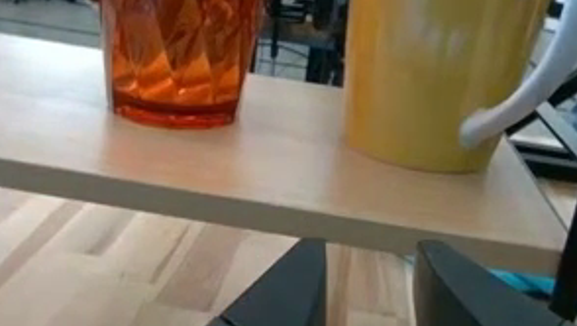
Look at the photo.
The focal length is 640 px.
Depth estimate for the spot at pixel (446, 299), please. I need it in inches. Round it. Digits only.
3
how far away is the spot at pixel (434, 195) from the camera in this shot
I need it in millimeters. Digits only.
266
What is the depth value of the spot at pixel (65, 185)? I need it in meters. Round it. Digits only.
0.25
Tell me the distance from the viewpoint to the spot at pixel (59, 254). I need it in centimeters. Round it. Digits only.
46
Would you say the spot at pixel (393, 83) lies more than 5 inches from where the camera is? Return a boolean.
true
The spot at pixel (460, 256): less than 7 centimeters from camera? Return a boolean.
false
